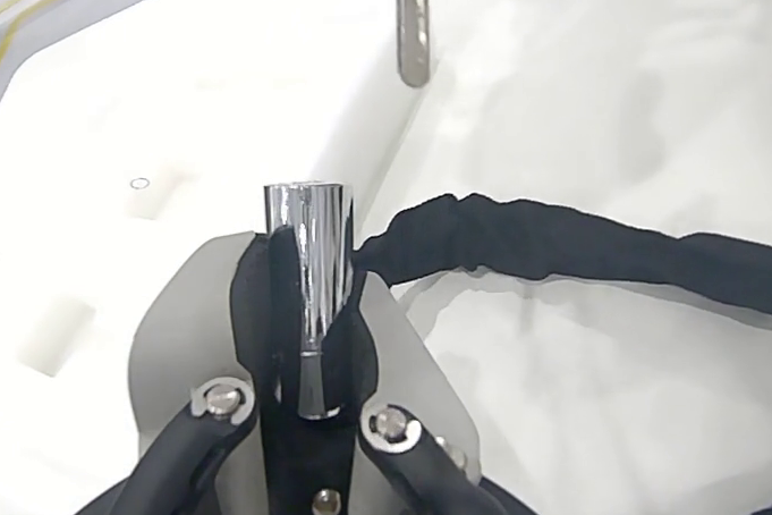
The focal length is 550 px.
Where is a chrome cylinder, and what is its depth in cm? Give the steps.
Location: (308, 217)
Opposite edges: (309, 183), (309, 419)
Size in pixels = 419 - 183 = 236 px
Real size ≈ 4.7 cm
Depth = focal length * real size / size in pixels = 550 * 4.7 / 236 = 11.0 cm
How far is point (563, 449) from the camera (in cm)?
17.6
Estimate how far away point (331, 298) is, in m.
0.108
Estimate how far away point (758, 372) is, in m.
0.166
